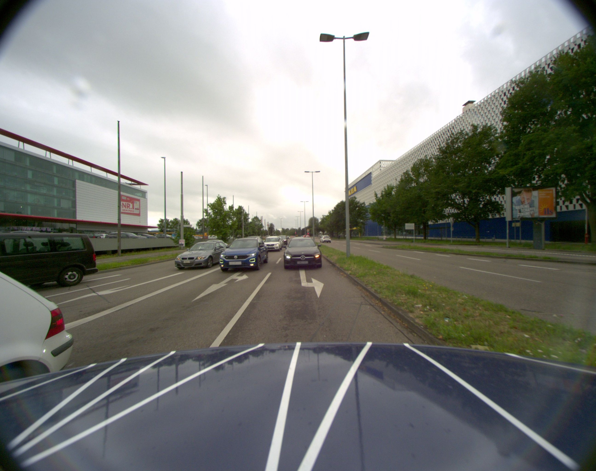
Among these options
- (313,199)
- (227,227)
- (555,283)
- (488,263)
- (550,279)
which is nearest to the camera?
(555,283)

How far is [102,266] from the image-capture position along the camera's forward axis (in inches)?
445

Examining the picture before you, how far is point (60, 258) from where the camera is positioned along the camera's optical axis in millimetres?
7302

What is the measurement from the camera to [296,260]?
9218 mm

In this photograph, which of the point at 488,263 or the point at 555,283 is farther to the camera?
the point at 488,263

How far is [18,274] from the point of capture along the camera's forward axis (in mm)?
6289

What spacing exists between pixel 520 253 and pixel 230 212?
43041 mm

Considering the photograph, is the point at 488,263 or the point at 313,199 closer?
the point at 488,263

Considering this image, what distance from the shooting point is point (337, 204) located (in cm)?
7911

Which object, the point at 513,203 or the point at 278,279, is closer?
the point at 278,279

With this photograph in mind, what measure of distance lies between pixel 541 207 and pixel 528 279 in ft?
54.4

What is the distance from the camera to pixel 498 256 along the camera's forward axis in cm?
1416

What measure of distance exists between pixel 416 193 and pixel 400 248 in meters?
20.2

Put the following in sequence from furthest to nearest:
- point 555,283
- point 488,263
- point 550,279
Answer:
point 488,263 > point 550,279 > point 555,283

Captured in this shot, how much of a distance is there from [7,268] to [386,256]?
17.3 m

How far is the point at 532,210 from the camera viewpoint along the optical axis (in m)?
17.5

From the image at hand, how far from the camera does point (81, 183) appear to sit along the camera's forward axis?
72150 millimetres

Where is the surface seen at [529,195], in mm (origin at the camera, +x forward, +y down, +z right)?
(17471, -3521, 19249)

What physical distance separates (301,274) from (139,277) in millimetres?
7756

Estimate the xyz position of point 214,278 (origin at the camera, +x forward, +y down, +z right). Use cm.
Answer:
(907, 174, -368)

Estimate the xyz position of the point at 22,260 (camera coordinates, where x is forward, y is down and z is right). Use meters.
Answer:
(6.45, 0.70, -8.53)

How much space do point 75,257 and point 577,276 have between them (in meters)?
18.5

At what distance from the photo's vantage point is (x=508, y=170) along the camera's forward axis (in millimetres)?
24283
